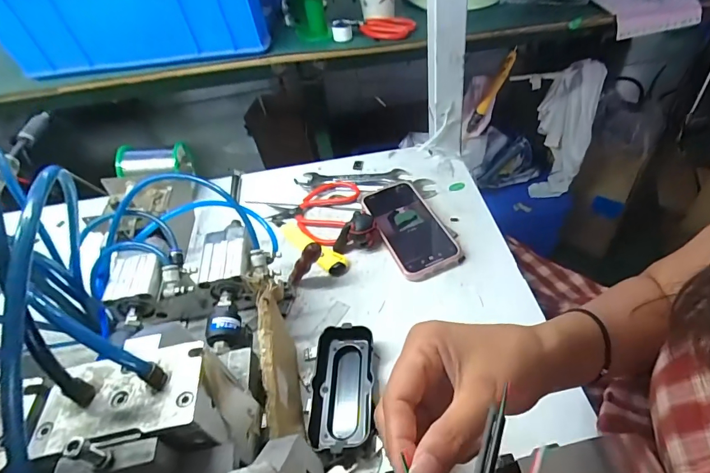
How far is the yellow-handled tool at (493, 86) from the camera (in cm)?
83.9
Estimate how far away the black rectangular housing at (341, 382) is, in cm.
36.4
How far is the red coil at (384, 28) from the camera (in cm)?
61.9
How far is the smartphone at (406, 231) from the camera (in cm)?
50.7
